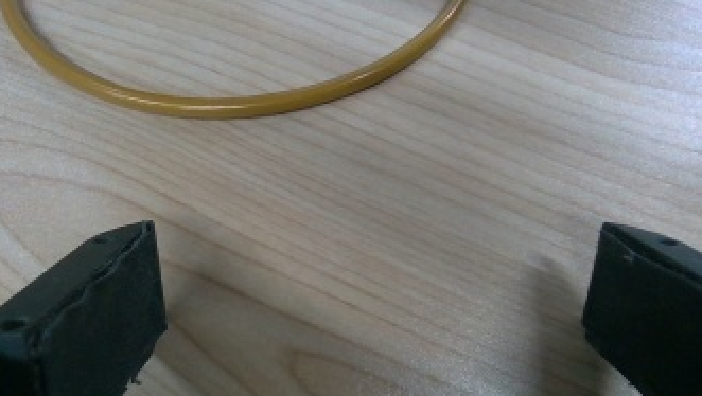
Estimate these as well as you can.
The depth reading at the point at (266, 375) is 9 cm.
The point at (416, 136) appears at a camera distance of 12 cm.
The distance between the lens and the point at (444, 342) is 10 cm.
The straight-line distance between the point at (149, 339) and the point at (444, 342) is 6 cm.
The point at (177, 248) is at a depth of 11 cm.
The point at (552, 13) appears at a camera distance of 15 cm.
